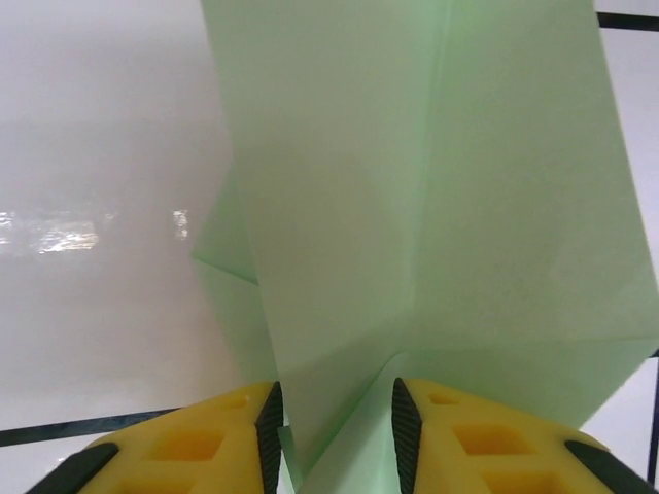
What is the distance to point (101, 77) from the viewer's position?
0.088 metres

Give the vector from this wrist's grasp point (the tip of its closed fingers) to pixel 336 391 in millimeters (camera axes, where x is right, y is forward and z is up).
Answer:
(0, -1, 3)

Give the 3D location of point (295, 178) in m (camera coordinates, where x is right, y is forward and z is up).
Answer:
(-0.007, 0.086, 0.015)

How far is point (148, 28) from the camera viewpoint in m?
0.088

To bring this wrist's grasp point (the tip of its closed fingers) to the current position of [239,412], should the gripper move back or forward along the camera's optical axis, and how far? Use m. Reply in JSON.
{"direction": "back", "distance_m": 0.018}

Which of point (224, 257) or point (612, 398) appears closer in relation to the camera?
point (224, 257)

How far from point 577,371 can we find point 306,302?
62 mm

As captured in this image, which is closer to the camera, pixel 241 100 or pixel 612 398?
pixel 241 100

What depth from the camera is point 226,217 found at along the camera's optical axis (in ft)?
0.321

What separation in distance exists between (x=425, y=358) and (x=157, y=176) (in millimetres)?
76

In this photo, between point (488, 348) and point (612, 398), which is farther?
point (612, 398)

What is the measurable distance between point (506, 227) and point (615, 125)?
60 mm

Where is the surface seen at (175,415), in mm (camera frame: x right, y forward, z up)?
(-28, 74, -30)

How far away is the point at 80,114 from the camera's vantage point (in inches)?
3.46

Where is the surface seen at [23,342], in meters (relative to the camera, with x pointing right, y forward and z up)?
(-0.070, 0.092, -0.021)

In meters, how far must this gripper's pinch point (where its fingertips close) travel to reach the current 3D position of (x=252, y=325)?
0.028

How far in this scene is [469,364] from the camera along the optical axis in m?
0.092

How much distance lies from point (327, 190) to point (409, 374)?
4.7 centimetres

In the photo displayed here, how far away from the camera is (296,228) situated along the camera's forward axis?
0.287 ft

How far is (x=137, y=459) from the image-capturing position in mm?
61

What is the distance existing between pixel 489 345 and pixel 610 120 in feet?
0.259

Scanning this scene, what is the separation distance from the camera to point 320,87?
0.086 metres

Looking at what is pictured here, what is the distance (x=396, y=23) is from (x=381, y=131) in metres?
0.023

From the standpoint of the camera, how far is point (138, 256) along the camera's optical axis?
0.310 feet

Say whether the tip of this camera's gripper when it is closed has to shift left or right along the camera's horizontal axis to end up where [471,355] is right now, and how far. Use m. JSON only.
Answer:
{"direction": "right", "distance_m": 0.030}
